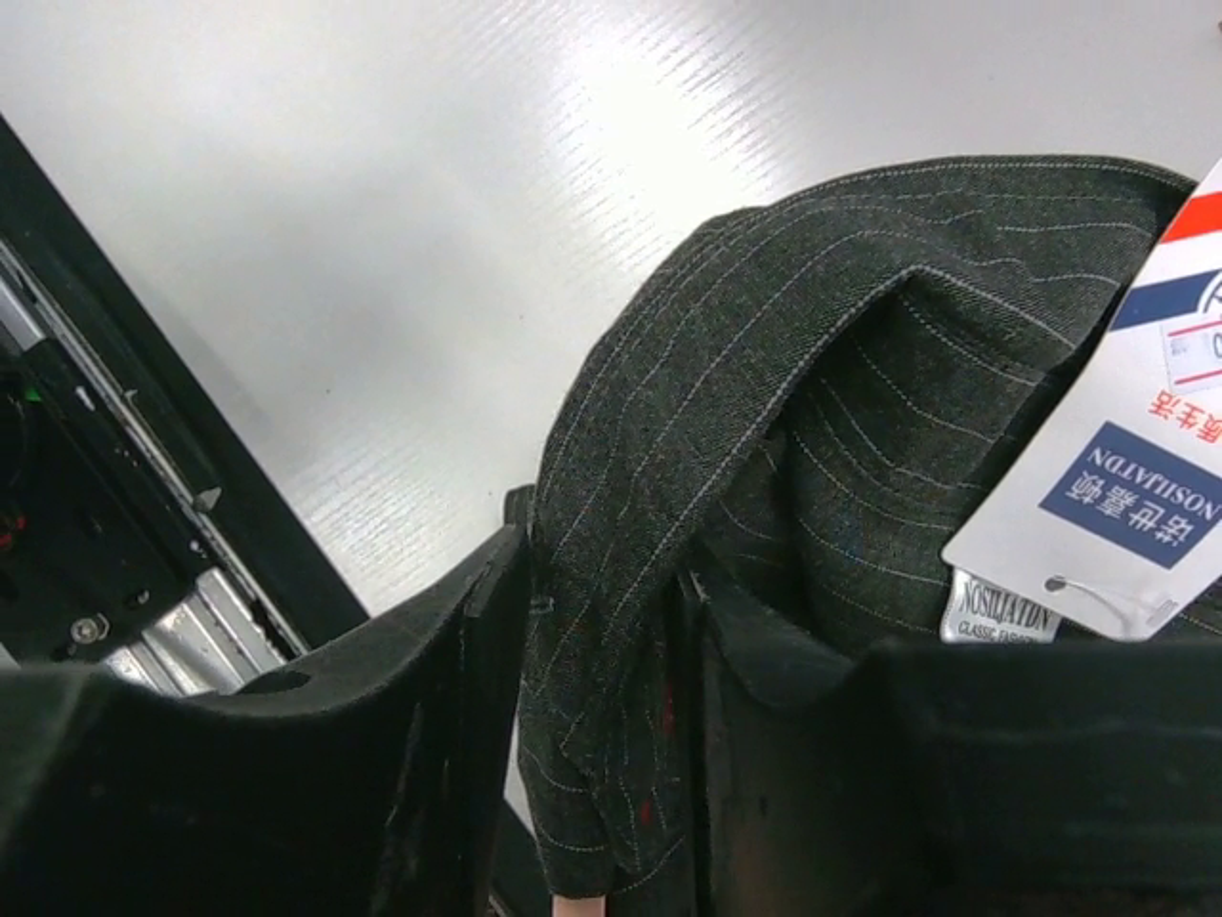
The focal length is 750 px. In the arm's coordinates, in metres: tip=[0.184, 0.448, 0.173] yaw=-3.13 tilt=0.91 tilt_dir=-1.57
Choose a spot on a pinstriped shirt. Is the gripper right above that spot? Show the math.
Pinstriped shirt: at (846, 421)
Spot straight below the gripper: (609, 537)
Offset right in the image: about 0.045 m
Offset up in the image: about 0.023 m
Image right, in the arm's axes = (cos(yaw), sin(yaw)) = (cos(-3.13), sin(-3.13)) = (-1.000, -0.012)
Image up, in the arm's axes = (-sin(yaw), cos(yaw)) = (0.012, -1.000)
Move = offset right * image right + offset up * image up = 0.045 * (-1.000, -0.012) + 0.023 * (0.012, -1.000) = (-0.045, -0.024) m
Target = tip + move = (0.184, 0.448) + (-0.045, -0.024) = (0.139, 0.424) m
Length of the move = sqrt((-0.045)^2 + (-0.024)^2) = 0.051 m
Lined up (within 0.02 m)? 0.051 >= 0.02, so no
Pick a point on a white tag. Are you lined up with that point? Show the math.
White tag: at (982, 612)
Spot straight below the gripper: (609, 537)
Offset right in the image: about 0.076 m
Offset up in the image: about -0.015 m
Image right, in the arm's axes = (cos(yaw), sin(yaw)) = (cos(-3.13), sin(-3.13)) = (-1.000, -0.012)
Image up, in the arm's axes = (-sin(yaw), cos(yaw)) = (0.012, -1.000)
Move = offset right * image right + offset up * image up = 0.076 * (-1.000, -0.012) + (-0.015) * (0.012, -1.000) = (-0.076, 0.014) m
Target = tip + move = (0.184, 0.448) + (-0.076, 0.014) = (0.108, 0.462) m
Length of the move = sqrt((-0.076)^2 + 0.014^2) = 0.077 m
Lined up (within 0.02 m)? 0.077 >= 0.02, so no
